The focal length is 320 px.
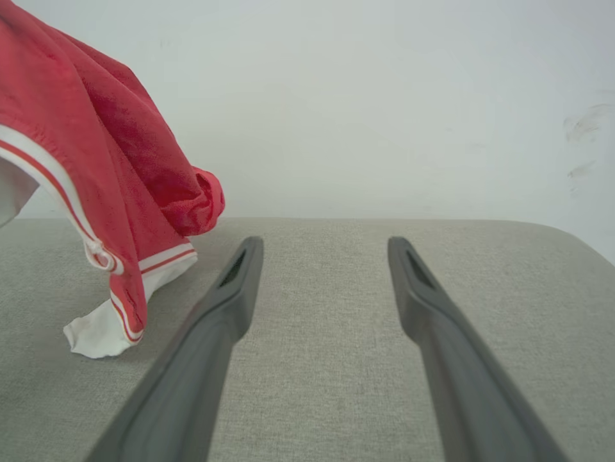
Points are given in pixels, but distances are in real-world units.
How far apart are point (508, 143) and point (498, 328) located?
0.41m

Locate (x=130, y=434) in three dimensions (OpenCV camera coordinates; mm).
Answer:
(-30, 35, 53)

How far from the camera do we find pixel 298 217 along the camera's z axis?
658 millimetres

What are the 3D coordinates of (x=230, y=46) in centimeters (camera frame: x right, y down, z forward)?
(-12.8, -30.5, 51.3)

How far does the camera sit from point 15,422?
22.6 cm

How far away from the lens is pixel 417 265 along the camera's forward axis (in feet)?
0.30

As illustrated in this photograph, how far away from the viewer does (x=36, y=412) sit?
23.2 cm

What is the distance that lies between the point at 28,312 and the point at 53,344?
6.9cm

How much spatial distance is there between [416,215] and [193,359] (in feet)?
2.03

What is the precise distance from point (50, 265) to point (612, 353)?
60.4 cm

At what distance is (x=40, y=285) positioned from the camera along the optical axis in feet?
1.17

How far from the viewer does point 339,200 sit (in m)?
0.63

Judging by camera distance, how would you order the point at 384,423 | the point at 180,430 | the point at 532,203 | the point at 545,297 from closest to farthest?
the point at 180,430 < the point at 384,423 < the point at 545,297 < the point at 532,203

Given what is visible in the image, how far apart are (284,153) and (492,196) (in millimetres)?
416

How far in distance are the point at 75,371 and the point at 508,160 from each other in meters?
0.69

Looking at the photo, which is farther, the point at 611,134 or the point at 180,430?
the point at 611,134

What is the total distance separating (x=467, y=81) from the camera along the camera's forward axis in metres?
0.50

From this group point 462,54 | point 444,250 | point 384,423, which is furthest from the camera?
point 462,54

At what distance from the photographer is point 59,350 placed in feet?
0.91

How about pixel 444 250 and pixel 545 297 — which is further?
pixel 444 250

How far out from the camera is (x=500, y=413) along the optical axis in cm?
5.5

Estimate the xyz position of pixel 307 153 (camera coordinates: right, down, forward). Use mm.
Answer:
(-1, -147, 588)
